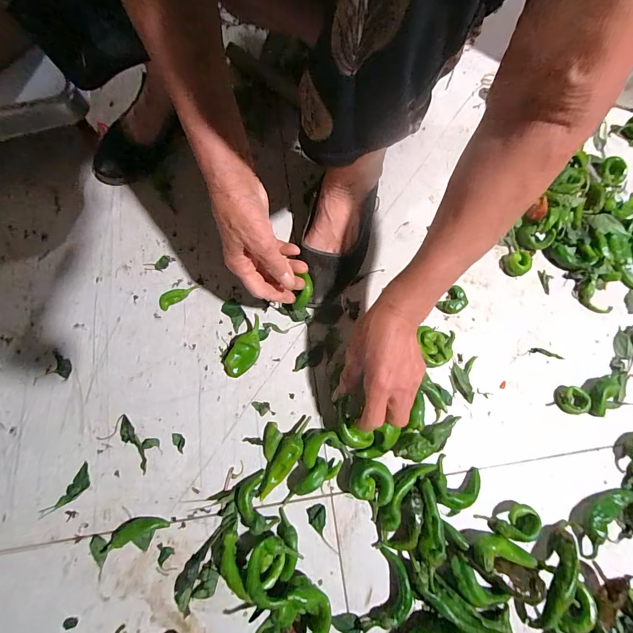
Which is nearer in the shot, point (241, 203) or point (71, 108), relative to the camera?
point (241, 203)

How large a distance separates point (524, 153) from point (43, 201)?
0.61 m

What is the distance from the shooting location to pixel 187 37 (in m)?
0.27

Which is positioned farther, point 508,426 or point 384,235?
point 384,235

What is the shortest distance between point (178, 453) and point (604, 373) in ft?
1.86

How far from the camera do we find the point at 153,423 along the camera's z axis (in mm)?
421

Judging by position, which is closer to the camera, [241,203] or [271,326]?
[241,203]

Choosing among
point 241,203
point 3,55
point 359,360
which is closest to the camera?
point 241,203

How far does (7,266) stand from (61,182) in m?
0.14

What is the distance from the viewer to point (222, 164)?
11.82 inches

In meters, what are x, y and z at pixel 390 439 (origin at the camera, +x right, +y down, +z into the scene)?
(0.089, 0.148, 0.404)

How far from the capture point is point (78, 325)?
44.9cm

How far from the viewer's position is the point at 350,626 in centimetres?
37.3

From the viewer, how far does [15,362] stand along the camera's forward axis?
438mm

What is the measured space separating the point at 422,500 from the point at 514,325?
0.26m

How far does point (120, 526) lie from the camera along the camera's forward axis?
0.39 metres

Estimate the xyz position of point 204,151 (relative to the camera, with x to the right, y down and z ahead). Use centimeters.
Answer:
(-9.8, -14.4, 29.4)

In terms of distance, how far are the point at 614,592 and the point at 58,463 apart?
653mm

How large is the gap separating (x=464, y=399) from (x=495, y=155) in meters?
0.29

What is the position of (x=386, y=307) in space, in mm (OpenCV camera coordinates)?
(71, -9, 342)

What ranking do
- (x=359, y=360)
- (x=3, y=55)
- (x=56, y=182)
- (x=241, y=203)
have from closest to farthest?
1. (x=241, y=203)
2. (x=359, y=360)
3. (x=3, y=55)
4. (x=56, y=182)

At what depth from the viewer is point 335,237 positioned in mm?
446

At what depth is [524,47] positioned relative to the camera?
0.801ft
